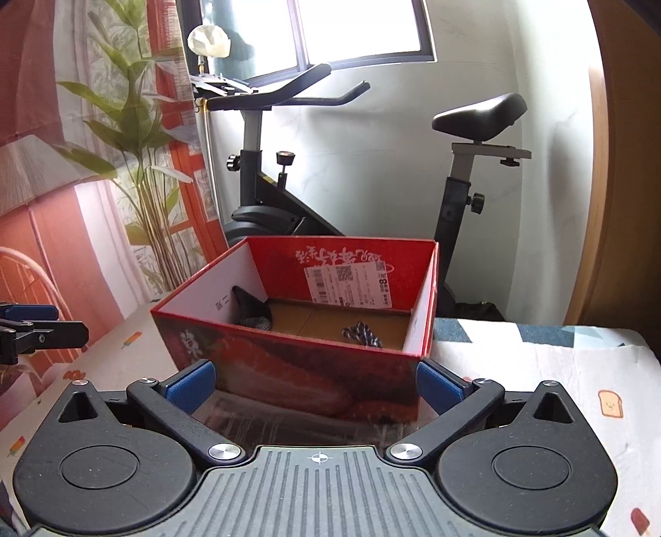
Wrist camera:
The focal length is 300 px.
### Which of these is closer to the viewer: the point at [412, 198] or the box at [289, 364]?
box at [289, 364]

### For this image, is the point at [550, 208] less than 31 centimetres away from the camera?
nope

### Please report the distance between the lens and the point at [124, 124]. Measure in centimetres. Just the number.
51.3

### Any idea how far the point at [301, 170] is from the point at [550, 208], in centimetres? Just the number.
85.9

